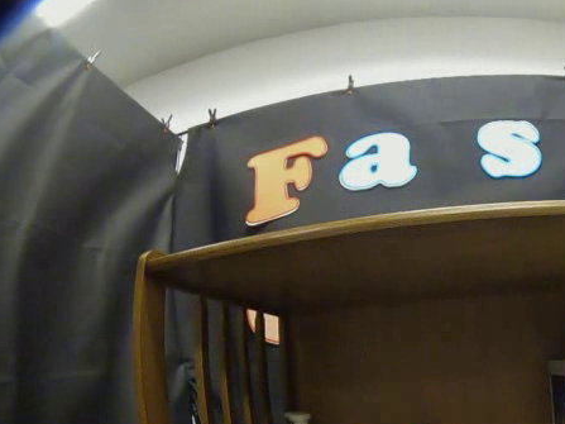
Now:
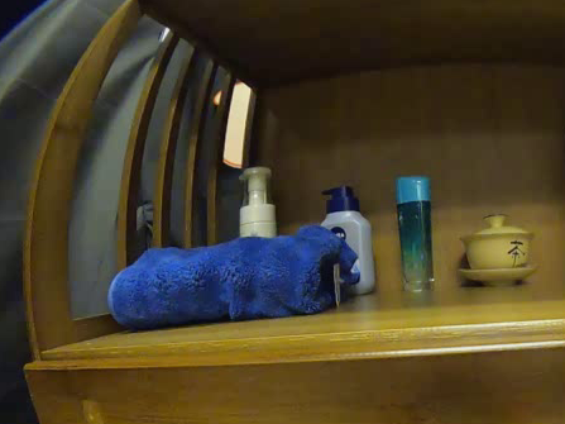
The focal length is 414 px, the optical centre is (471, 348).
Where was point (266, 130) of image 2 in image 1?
[297, 356]
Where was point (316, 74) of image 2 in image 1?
[333, 307]
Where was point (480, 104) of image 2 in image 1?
[474, 342]
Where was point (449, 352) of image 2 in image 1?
out of view
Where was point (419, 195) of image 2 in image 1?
out of view
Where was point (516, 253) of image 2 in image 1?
out of view
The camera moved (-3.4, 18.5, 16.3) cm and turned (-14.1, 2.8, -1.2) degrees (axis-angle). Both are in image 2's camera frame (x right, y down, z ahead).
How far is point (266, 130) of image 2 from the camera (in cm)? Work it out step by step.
In image 1: (297, 356)
Lens distortion: too large to triangulate
Depth ≈ 40.6 cm
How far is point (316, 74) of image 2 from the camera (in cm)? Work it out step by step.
In image 1: (333, 307)
Lens distortion: too large to triangulate
Depth ≈ 38.8 cm
